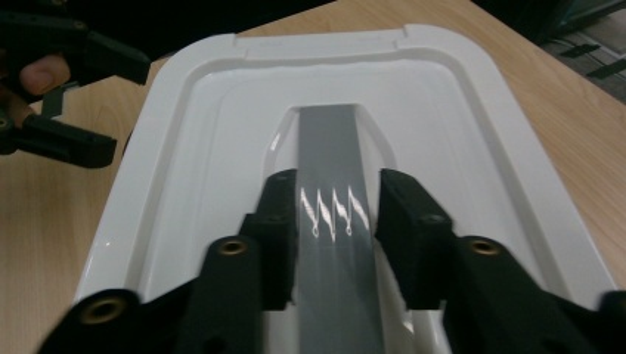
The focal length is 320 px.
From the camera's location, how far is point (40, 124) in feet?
0.515

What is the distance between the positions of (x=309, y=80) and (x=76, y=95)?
1.084 feet

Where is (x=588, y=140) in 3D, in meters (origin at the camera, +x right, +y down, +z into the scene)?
(0.259, -0.034, 0.299)

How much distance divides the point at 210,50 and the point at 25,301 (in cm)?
23.9

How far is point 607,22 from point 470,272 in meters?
1.978

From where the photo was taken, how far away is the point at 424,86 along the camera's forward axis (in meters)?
0.163

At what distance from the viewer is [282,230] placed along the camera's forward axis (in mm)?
75

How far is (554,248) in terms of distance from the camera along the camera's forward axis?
9.5 cm

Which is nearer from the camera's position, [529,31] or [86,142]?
[86,142]

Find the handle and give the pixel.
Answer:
(329, 139)

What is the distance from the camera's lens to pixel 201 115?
6.12 inches

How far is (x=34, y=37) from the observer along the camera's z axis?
0.192 meters

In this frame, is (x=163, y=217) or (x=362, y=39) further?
(x=362, y=39)

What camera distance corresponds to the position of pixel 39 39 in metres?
0.193

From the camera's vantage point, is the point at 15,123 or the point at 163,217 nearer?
the point at 163,217

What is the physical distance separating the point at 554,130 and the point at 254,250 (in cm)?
34.8

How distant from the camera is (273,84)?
166mm

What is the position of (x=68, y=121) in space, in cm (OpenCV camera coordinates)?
(-25.9, -5.9, 33.9)
